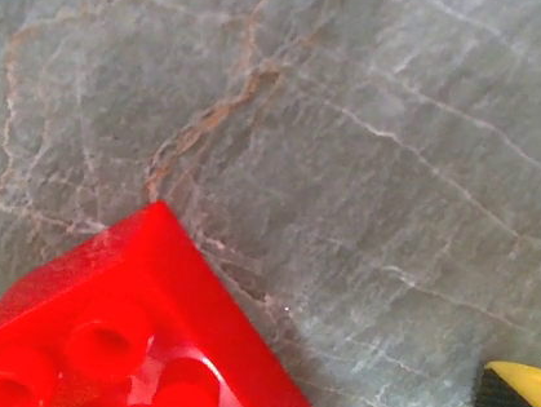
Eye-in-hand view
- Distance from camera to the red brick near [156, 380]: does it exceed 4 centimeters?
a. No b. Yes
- b
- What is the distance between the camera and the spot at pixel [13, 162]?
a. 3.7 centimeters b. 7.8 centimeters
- b
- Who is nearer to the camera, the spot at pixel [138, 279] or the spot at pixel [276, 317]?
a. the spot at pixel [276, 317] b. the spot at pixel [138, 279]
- b
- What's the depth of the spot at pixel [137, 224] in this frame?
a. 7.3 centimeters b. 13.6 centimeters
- a
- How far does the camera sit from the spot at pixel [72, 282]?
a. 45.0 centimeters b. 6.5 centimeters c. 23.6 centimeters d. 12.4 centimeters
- b
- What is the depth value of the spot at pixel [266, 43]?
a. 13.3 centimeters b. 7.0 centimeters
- b
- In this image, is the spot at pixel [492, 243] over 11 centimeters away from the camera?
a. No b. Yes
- a
